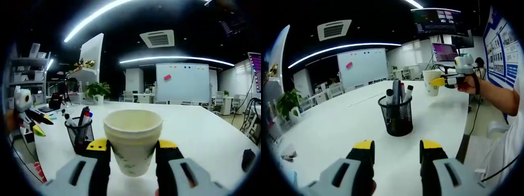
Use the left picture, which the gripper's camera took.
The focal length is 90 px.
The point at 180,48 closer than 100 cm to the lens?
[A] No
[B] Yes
A
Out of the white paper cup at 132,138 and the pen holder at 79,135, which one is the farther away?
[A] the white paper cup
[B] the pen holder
B
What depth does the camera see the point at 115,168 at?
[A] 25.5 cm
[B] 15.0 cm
B
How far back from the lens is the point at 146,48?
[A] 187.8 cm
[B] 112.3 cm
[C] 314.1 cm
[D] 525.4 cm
C
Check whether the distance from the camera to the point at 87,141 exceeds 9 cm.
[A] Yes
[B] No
A
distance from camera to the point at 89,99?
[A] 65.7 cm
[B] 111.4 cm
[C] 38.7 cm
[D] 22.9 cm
B
